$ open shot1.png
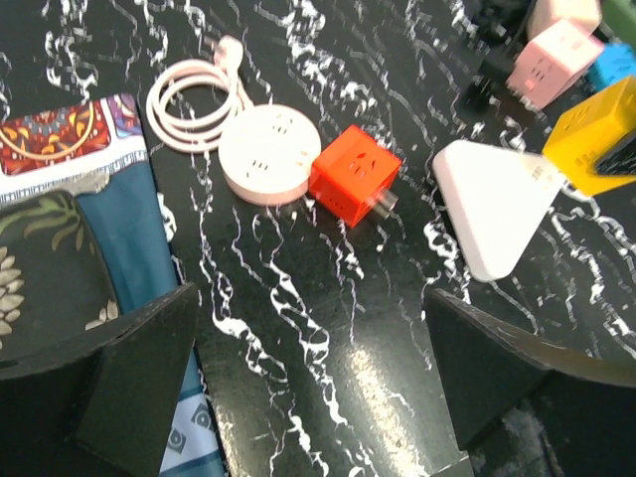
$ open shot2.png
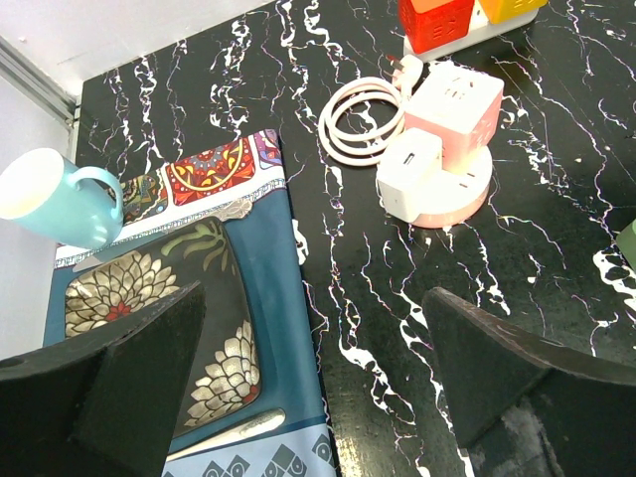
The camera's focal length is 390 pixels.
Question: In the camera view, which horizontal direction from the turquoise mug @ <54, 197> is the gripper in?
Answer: Right

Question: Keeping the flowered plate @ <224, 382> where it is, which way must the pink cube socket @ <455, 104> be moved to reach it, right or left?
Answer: Left

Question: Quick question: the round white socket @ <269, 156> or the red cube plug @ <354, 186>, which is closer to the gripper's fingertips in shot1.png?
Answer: The red cube plug

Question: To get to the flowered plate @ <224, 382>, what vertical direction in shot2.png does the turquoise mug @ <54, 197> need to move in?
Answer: Down

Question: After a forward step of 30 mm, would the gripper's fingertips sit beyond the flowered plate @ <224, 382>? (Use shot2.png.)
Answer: No

